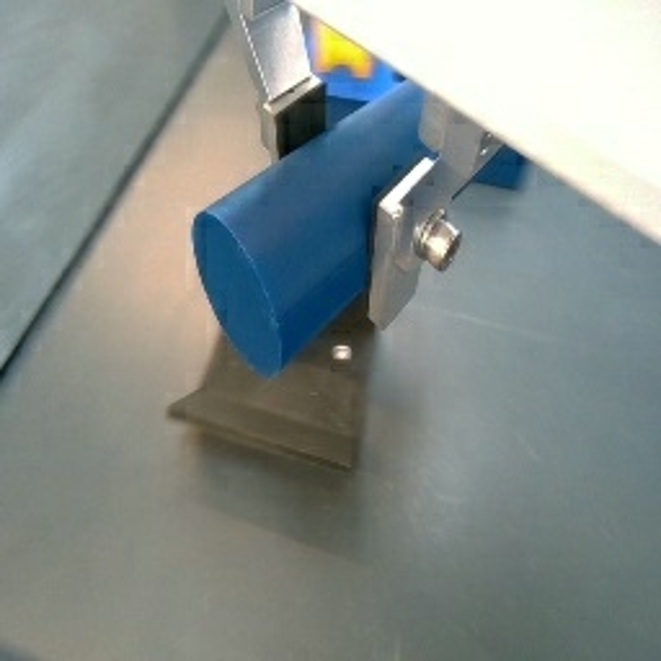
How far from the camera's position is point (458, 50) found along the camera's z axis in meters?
0.063

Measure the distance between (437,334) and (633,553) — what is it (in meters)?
0.159

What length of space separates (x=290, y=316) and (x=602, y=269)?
339 millimetres

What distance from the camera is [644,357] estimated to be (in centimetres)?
30.1

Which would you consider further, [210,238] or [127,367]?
[127,367]

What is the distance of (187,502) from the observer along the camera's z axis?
266 millimetres

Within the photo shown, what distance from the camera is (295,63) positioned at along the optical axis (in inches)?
5.07

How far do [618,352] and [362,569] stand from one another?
23.0 centimetres

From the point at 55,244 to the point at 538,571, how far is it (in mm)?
410

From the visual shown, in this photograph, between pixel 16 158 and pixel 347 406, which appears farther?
pixel 16 158

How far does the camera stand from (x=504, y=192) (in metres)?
0.379

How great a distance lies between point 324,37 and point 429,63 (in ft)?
1.132

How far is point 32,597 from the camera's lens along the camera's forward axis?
24.4cm

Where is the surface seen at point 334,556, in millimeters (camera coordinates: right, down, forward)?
(7, 105, 249)

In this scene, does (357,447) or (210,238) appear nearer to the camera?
(210,238)

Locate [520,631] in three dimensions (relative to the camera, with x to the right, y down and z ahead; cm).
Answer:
(11.3, 13.0, 23.0)

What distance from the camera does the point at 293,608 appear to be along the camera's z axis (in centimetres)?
23.8

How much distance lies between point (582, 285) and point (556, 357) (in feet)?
0.210

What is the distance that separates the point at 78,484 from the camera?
0.273 m

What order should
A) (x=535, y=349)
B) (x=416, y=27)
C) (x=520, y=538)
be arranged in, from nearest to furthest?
(x=416, y=27) → (x=520, y=538) → (x=535, y=349)

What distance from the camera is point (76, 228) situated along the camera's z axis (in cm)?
35.6

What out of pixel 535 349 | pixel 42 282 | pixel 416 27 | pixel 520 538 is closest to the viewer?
pixel 416 27

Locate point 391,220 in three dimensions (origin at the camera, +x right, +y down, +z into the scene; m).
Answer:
(0.017, -0.021, 0.102)
